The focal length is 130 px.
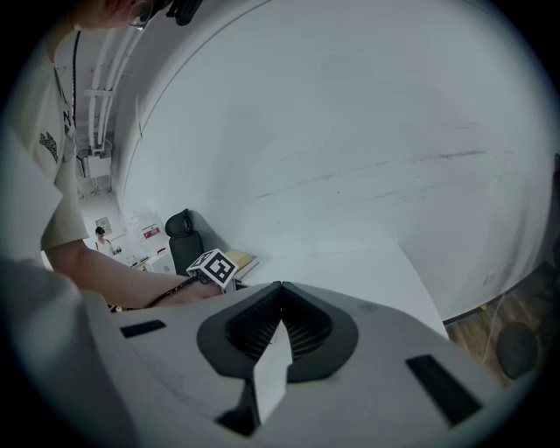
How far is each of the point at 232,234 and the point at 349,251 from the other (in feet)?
1.929

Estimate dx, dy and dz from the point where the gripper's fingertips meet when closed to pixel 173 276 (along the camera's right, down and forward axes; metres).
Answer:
(-0.206, 0.057, 0.103)

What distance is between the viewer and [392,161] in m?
0.330

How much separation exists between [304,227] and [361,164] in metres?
0.315

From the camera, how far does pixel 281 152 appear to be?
457mm

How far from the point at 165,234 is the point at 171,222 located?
20.45 inches

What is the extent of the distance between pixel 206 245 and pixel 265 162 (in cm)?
71.2

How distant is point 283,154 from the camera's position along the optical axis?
456mm

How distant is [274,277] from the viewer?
513 millimetres

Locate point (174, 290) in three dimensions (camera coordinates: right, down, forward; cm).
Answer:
(-19.3, 12.7, 18.6)

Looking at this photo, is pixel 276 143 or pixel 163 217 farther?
pixel 163 217

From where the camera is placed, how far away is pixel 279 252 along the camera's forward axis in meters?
0.629

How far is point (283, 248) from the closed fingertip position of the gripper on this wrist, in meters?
0.511

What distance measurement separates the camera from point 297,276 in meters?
0.482

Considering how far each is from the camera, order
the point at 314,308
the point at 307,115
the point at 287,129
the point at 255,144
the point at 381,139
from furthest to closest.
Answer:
the point at 255,144 > the point at 287,129 > the point at 307,115 > the point at 381,139 > the point at 314,308

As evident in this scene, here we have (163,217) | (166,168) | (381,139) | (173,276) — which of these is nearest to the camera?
(173,276)

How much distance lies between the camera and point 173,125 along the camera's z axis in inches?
23.58

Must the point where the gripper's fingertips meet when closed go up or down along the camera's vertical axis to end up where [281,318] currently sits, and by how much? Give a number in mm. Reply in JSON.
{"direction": "down", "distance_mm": 33}

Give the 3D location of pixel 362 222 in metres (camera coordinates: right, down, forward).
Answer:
(0.301, 0.004, 0.440)

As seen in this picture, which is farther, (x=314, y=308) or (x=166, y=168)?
(x=166, y=168)

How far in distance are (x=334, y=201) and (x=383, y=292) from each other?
1.081 ft

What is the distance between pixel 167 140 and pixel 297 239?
1074mm

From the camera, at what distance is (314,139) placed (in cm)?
40.0

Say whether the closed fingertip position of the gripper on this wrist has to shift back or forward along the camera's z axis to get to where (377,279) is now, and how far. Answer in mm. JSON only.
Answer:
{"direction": "forward", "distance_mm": 225}

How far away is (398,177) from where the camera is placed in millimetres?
339

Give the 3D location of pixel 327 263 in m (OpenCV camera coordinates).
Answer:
(0.183, 0.165, 0.485)

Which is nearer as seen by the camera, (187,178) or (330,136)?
(330,136)
